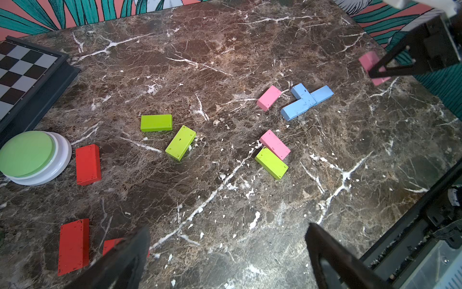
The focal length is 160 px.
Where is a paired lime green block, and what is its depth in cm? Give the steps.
Location: (267, 159)
Edges: (259, 152), (283, 174)
Span in pixels = sqrt((283 - 259)**2 + (174 - 152)**2) = 33 px
Actual span ~ 6.0 cm
Depth = focal length * actual span / span in pixels = 160 * 6.0 / 33 = 29.1 cm
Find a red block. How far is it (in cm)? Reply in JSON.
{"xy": [74, 235], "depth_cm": 23.6}
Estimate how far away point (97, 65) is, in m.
0.370
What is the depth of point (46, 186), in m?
0.268
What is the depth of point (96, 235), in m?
0.251
